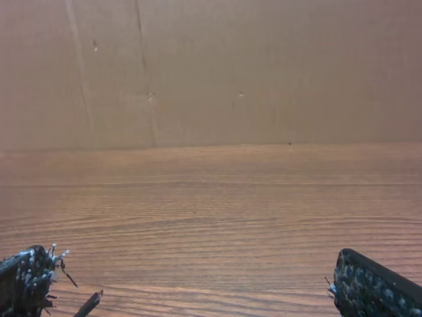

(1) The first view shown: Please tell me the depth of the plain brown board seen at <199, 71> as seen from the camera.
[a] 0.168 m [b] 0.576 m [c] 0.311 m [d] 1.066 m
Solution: [b]
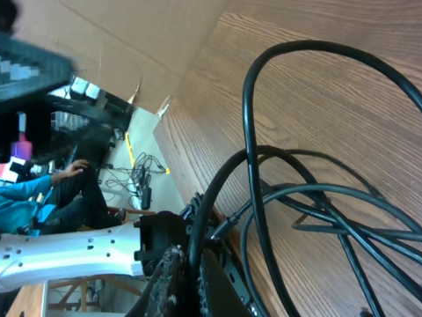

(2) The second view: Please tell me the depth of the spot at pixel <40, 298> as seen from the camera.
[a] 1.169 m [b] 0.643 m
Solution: [a]
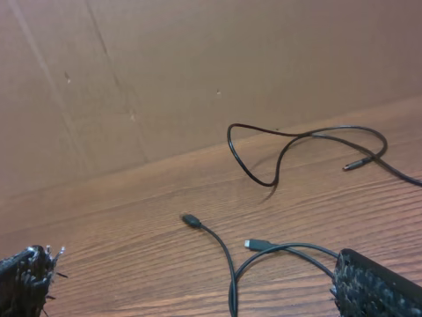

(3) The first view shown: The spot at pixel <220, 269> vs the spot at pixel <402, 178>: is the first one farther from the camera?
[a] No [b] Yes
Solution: [a]
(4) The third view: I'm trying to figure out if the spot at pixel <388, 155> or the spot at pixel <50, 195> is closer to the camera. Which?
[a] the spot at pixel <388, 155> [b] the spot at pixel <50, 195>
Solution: [a]
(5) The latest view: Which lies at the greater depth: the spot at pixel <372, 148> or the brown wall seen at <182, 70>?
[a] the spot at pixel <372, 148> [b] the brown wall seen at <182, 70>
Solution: [b]
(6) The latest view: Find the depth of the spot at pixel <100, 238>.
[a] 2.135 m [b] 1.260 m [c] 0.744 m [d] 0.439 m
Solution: [d]
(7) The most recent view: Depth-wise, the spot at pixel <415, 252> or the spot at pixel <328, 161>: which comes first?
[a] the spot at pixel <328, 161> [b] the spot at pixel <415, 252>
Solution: [b]
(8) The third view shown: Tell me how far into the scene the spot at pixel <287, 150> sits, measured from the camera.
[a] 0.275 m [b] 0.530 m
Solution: [b]
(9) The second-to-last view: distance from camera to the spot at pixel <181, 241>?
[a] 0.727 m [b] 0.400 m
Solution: [b]
